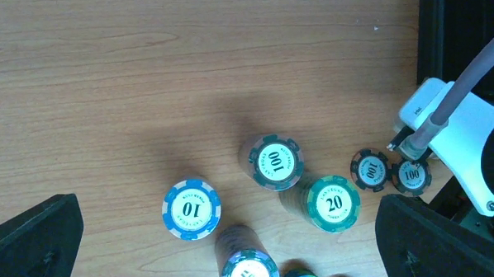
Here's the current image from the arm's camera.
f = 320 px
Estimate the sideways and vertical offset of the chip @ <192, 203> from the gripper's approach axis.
0.025 m left and 0.085 m down
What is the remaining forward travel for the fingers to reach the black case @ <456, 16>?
0.257 m
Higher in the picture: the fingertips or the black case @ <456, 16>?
the black case @ <456, 16>
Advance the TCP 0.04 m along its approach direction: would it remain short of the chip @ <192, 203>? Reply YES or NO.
YES
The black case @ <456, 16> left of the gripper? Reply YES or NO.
NO
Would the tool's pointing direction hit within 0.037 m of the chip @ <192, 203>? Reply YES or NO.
NO
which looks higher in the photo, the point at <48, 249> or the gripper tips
the gripper tips
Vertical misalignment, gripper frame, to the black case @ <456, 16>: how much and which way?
0.011 m up
